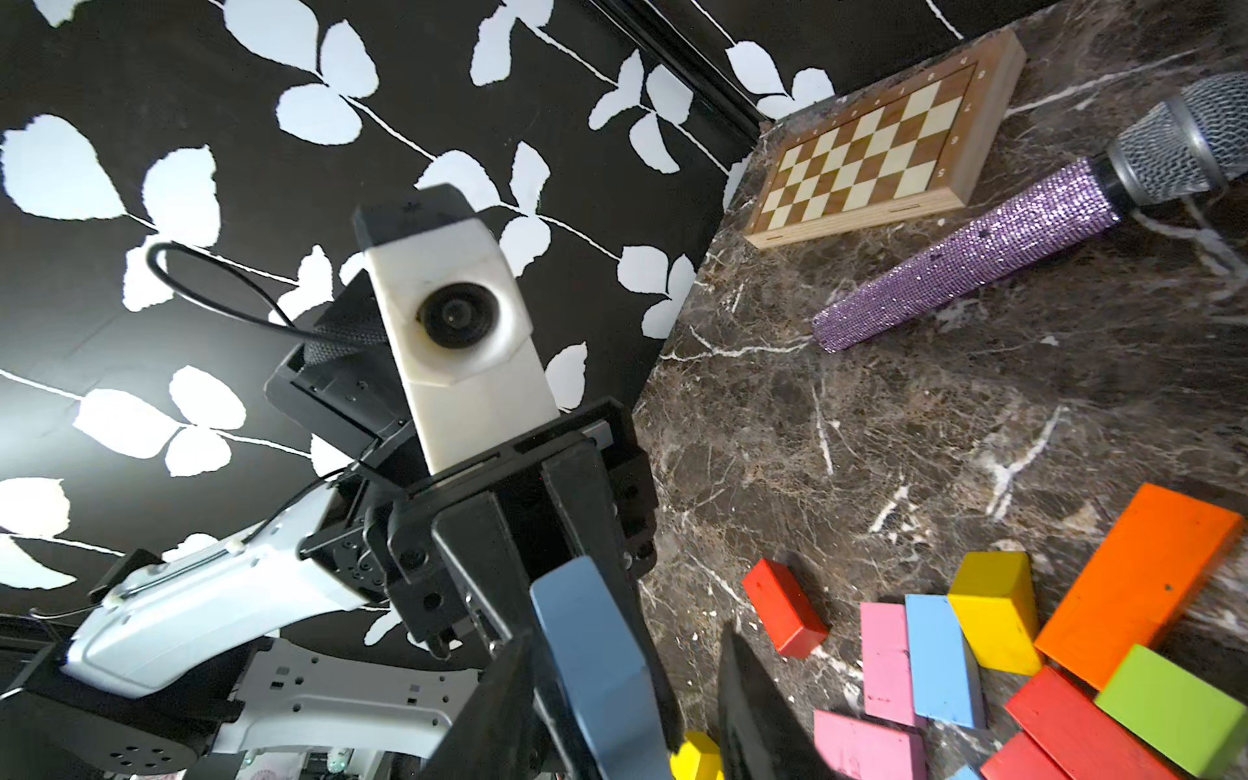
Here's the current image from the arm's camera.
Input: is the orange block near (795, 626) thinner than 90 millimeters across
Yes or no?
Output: yes
